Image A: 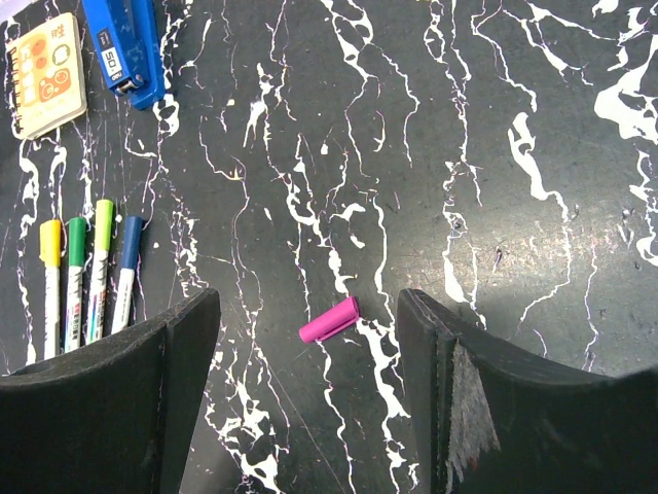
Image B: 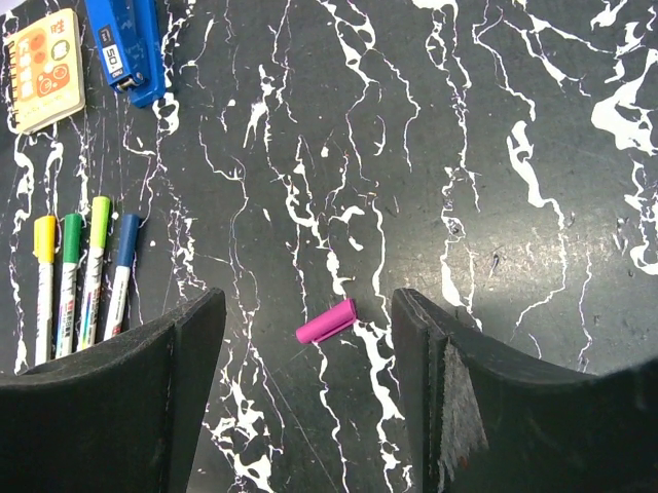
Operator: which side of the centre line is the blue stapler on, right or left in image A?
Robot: left
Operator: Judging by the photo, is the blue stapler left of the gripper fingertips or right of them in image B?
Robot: left
